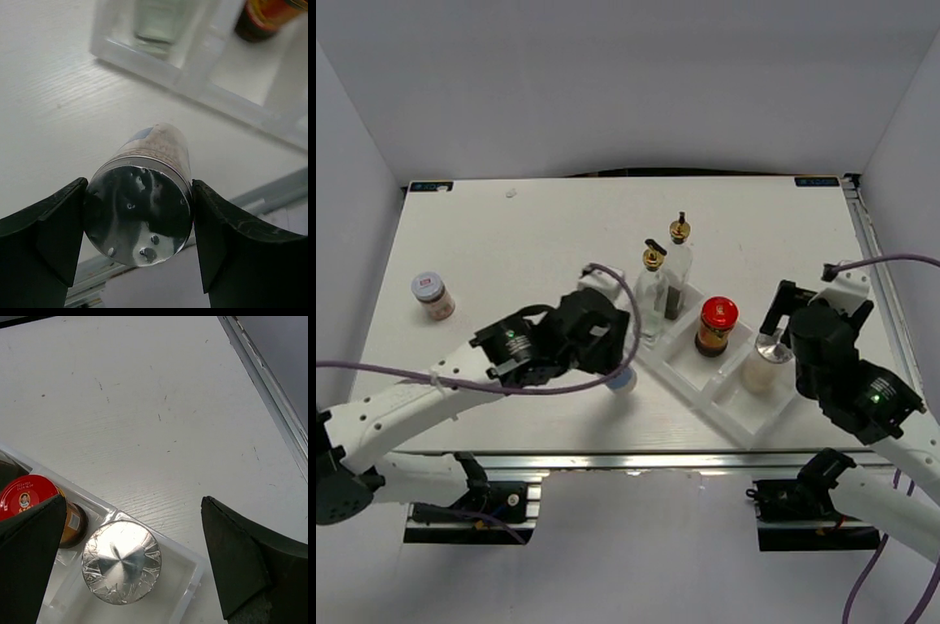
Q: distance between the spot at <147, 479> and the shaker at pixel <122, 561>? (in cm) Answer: It comes to 21 cm.
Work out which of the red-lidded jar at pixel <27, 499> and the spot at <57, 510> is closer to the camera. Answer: Pretty sure it's the spot at <57, 510>.
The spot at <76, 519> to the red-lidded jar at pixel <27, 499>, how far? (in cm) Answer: Best guess: 8 cm.
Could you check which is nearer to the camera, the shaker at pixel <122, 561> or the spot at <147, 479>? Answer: That would be the shaker at pixel <122, 561>.
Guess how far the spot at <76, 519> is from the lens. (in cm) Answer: Approximately 32 cm.
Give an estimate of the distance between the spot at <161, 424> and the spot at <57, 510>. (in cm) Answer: Roughly 33 cm.
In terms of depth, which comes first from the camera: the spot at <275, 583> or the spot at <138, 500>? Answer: That would be the spot at <275, 583>.
